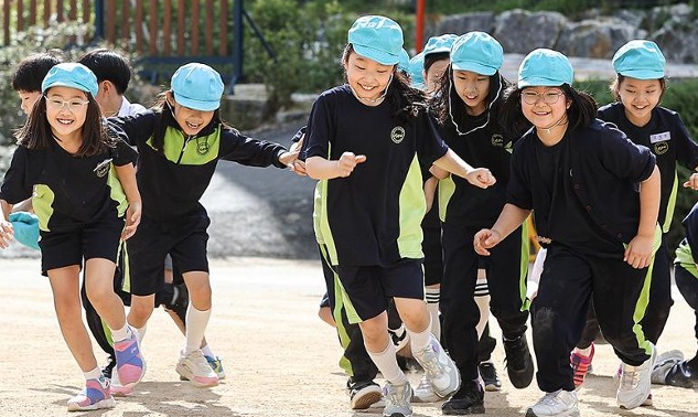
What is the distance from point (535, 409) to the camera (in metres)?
11.1

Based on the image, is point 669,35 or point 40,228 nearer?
point 40,228

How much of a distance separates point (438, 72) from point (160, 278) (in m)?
1.74

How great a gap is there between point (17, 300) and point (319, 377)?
5728 millimetres

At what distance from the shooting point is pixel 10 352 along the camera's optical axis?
586 inches

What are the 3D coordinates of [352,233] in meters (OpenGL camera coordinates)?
(0.01, -0.10, -10.89)

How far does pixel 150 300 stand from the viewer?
13.2 metres

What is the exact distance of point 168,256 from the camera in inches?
542

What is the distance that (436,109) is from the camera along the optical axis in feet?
39.7

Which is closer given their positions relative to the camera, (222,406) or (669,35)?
(222,406)

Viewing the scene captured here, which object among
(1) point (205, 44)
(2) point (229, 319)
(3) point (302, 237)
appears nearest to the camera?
(2) point (229, 319)

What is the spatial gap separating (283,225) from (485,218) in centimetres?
1387

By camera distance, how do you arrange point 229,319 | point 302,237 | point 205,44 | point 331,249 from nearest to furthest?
point 331,249
point 229,319
point 302,237
point 205,44

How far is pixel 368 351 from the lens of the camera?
11352 millimetres

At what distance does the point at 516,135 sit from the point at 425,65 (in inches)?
64.0

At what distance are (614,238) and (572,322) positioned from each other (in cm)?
40

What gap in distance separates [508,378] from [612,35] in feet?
81.6

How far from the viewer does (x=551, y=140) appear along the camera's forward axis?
11263 millimetres

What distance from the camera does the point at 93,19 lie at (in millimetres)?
35235

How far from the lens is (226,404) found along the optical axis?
12.1m

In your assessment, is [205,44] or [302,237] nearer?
[302,237]

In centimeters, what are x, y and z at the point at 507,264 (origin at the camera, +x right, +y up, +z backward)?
(72, -25, -1199)

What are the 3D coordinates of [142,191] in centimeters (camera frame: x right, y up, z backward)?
(-99, 8, -1270)
